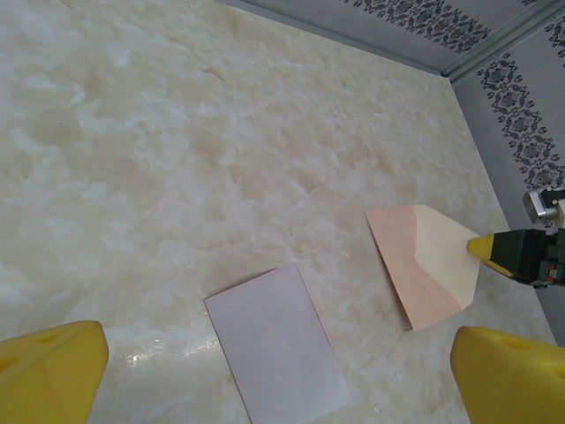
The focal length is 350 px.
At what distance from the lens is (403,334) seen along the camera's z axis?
41.8cm

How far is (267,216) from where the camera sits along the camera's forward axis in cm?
36.6

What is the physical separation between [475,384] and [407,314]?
36.7 cm

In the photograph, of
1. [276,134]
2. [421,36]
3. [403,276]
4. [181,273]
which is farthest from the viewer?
[421,36]

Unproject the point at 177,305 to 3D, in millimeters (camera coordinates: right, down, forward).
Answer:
(-81, 74, 286)

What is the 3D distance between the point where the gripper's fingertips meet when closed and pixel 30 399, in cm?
5.6

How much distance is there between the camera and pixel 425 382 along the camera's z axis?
41.2 centimetres

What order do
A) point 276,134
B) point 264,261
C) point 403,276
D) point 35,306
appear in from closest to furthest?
point 35,306 → point 264,261 → point 276,134 → point 403,276

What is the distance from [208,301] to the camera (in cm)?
30.0

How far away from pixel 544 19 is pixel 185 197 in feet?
2.565

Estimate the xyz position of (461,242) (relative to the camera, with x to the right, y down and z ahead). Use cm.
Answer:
(27.3, 4.1, 51.1)

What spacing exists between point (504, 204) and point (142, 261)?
2.491 feet

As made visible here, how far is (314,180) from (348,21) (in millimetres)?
335

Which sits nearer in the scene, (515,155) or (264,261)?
(264,261)

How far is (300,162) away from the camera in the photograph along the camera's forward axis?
42.0 centimetres

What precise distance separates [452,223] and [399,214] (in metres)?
0.101

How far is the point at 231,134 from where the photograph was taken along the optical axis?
37.6 centimetres

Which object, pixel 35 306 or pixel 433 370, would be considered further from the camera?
pixel 433 370

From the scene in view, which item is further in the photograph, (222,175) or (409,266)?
(409,266)

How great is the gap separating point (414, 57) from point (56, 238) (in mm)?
739

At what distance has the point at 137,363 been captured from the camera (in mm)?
255

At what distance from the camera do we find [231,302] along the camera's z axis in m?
0.304

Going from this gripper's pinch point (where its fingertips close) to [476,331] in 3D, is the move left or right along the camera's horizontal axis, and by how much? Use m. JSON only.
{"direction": "right", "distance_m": 0.049}

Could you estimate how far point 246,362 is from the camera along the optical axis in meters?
0.299

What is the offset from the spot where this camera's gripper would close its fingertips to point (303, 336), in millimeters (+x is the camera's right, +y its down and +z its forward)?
(23, 73, 211)

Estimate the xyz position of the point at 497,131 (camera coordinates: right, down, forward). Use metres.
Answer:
(0.481, -0.182, 0.748)

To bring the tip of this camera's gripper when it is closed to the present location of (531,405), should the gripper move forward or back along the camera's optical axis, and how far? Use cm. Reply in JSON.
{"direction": "back", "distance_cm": 2.7}
